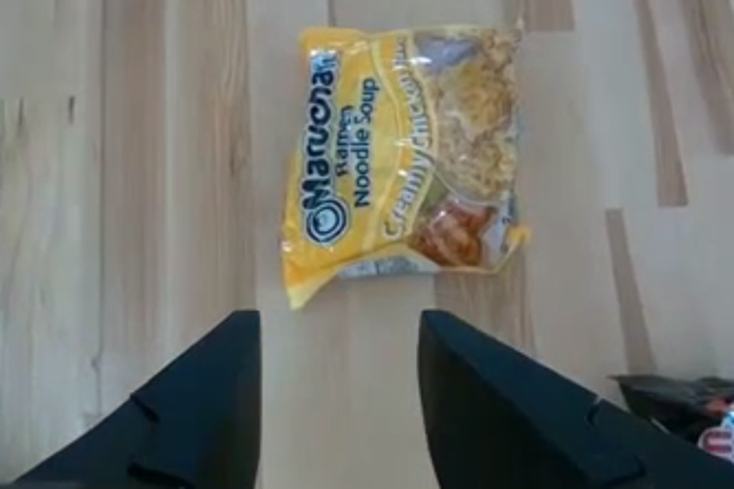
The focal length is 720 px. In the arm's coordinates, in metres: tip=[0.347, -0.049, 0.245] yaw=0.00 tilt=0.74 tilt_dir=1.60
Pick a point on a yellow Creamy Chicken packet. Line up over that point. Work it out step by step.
Yellow Creamy Chicken packet: pixel (402, 181)
Spot straight below the gripper: (310, 457)
Gap right in the picture ≈ 0.042 m
Gap up in the picture ≈ 0.113 m
Picture right, in the arm's axes = (cos(yaw), sin(yaw)) = (cos(0.00), sin(0.00)) = (1.000, 0.000)
Picture up, in the arm's axes = (-sin(yaw), cos(yaw)) = (0.000, 1.000)
Move = gap right · picture right + gap up · picture up = 0.042 · (1.000, 0.000) + 0.113 · (0.000, 1.000) = (0.042, 0.113) m
Goal = tip + move = (0.347, -0.049) + (0.042, 0.113) = (0.389, 0.064) m
Distance to move = √(0.042² + 0.113²) = 0.121 m
Lined up to begin with (within 0.02 m)? 0.121 ≥ 0.02, so no
